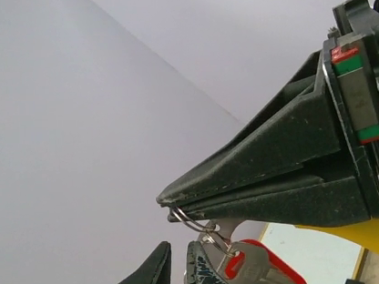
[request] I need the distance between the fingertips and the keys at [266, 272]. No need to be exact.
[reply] 0.04 m
